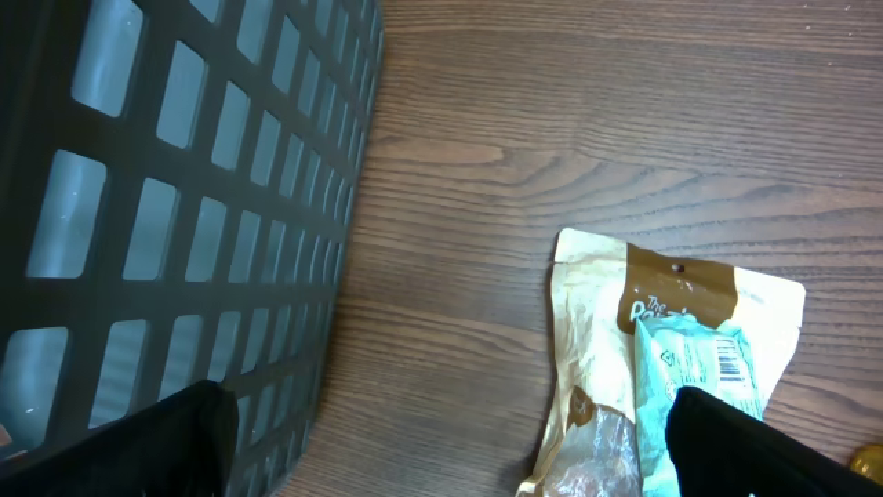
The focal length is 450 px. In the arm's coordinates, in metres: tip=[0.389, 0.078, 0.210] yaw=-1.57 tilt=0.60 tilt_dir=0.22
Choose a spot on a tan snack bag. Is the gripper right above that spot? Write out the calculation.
Tan snack bag: pixel (621, 283)
Where the gripper would land: (485, 338)
Gap right in the picture ≈ 0.084 m
Gap up in the picture ≈ 0.037 m
Picture right, in the arm's axes = (cos(yaw), sin(yaw)) = (cos(-1.57), sin(-1.57)) = (0.001, -1.000)
Picture up, in the arm's axes = (-sin(yaw), cos(yaw)) = (1.000, 0.001)
Move = gap right * picture right + gap up * picture up = 0.084 * (0.001, -1.000) + 0.037 * (1.000, 0.001) = (0.037, -0.084) m
New position = tip + move = (0.389, 0.078) + (0.037, -0.084) = (0.426, -0.006) m
Distance to move = sqrt(0.037^2 + (-0.084)^2) = 0.092 m
Lined up (within 0.02 m)? 0.092 >= 0.02, so no
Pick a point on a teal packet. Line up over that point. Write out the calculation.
Teal packet: pixel (691, 354)
Where the gripper would land: (485, 338)
Gap right in the picture ≈ 0.116 m
Gap up in the picture ≈ -0.003 m
Picture right, in the arm's axes = (cos(yaw), sin(yaw)) = (cos(-1.57), sin(-1.57)) = (0.001, -1.000)
Picture up, in the arm's axes = (-sin(yaw), cos(yaw)) = (1.000, 0.001)
Move = gap right * picture right + gap up * picture up = 0.116 * (0.001, -1.000) + (-0.003) * (1.000, 0.001) = (-0.003, -0.116) m
New position = tip + move = (0.389, 0.078) + (-0.003, -0.116) = (0.386, -0.038) m
Distance to move = sqrt((-0.003)^2 + (-0.116)^2) = 0.116 m
Lined up before moving (within 0.02 m)? 0.116 >= 0.02, so no
